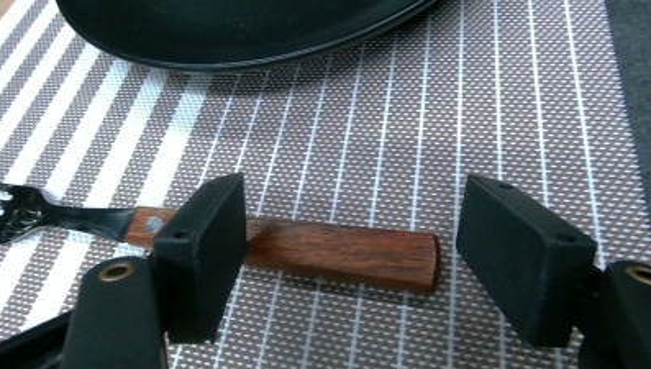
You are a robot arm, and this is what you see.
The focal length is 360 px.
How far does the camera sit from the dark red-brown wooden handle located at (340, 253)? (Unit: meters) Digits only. 0.100
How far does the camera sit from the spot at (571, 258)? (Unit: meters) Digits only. 0.064
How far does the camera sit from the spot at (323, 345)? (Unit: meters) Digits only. 0.100
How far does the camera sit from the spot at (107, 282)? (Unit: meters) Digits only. 0.060
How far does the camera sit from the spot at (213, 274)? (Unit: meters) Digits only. 0.071
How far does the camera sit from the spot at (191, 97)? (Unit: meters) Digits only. 0.149
